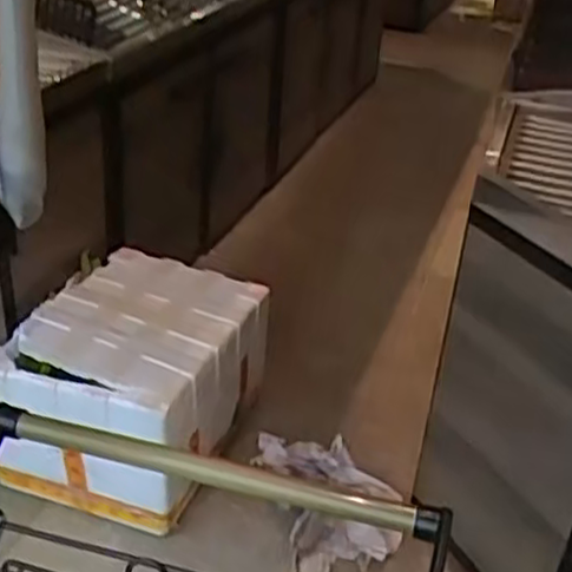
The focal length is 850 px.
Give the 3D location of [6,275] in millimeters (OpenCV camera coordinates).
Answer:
(-665, -25, 1996)

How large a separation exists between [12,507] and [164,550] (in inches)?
15.29

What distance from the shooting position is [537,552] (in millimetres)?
1654

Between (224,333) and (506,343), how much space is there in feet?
2.491

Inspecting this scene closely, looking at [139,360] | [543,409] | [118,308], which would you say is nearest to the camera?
[543,409]

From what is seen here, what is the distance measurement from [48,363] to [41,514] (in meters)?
0.398

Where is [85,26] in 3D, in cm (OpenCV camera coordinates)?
(-57.7, -74.4, 245.2)

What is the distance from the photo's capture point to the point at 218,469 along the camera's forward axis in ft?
2.618

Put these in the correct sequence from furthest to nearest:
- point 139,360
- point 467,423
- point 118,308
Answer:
point 118,308
point 139,360
point 467,423

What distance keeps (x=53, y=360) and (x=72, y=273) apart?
0.424m

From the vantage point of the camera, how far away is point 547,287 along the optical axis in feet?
4.912

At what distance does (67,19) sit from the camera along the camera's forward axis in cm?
243.7

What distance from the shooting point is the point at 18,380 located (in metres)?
1.903

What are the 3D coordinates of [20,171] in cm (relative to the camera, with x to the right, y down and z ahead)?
(-57.6, -24.8, 183.3)

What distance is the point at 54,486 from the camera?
199.2 centimetres

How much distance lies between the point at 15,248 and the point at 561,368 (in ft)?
4.136

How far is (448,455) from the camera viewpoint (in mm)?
1805

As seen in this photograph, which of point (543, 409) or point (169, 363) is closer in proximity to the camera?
point (543, 409)

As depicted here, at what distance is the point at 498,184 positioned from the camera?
171.2cm

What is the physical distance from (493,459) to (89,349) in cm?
95.2

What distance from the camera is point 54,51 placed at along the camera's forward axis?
235.3 centimetres

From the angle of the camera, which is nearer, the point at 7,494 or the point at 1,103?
the point at 1,103

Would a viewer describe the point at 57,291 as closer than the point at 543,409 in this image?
No
